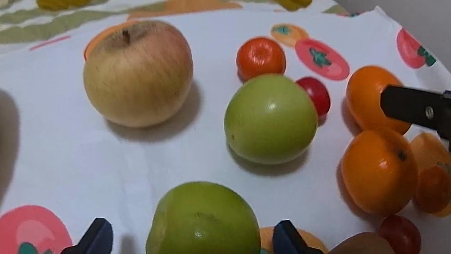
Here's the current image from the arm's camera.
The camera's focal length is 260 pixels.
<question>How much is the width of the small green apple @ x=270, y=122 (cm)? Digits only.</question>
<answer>5.1</answer>
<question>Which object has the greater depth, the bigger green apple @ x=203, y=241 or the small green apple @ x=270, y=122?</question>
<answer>small green apple</answer>
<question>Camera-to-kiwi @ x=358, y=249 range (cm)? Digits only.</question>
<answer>10.2</answer>
